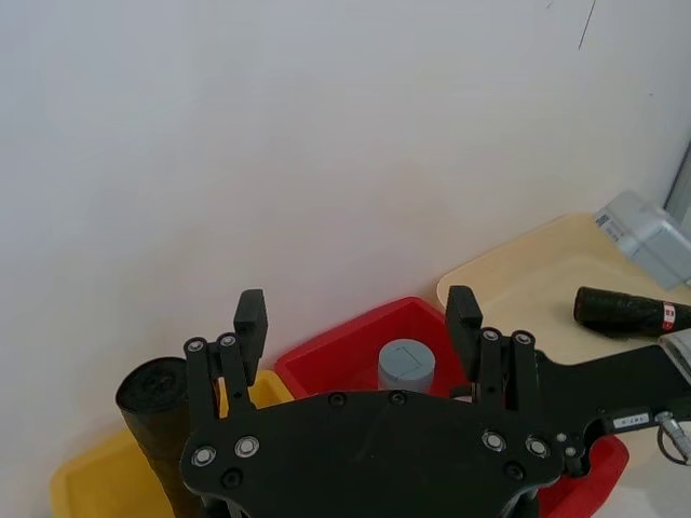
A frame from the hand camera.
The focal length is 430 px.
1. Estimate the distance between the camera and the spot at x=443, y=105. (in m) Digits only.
0.394
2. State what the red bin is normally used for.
It is normally used for holding and sorting small items.
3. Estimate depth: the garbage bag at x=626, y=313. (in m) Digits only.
0.474
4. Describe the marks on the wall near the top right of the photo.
There is a thin, dark, slanted line on the pale wall, with a few tiny specks near it.
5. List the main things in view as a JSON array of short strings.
["black gripper", "yellow bin", "red bin", "beige tray", "black roll standing in the yellow bin", "grey round object in the red bin", "black roll with a red and white label", "clear plastic container", "pale wall"]
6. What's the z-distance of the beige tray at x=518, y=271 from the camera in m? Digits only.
0.561
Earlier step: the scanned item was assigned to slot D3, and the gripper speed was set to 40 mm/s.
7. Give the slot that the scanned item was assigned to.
Slot D3
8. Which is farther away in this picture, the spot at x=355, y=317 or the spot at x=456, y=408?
spot at x=355, y=317
